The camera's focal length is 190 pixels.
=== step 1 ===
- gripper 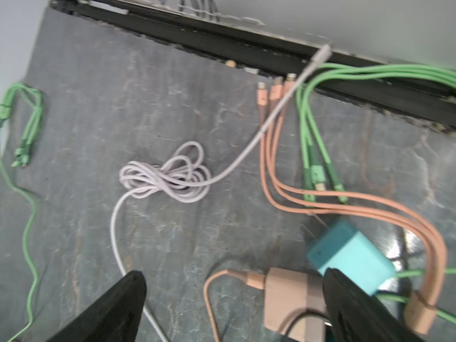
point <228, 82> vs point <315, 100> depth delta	1.4 inches
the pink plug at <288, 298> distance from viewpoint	5.8 inches
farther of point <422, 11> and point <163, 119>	point <163, 119>
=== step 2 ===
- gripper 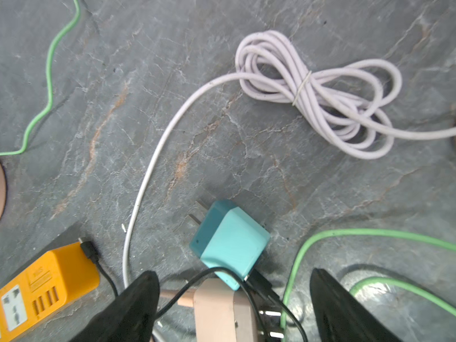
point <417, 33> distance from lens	4.7 inches
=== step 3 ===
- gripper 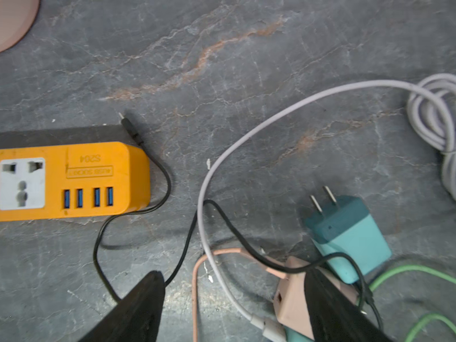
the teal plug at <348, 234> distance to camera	5.2 inches
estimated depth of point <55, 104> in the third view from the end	12.9 inches
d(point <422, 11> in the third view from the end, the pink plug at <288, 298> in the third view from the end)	8.4 inches
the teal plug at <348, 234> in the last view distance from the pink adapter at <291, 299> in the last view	2.3 inches
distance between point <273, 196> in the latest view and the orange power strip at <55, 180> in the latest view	6.5 inches
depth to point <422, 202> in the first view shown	5.5 inches
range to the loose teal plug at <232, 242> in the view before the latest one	5.1 inches
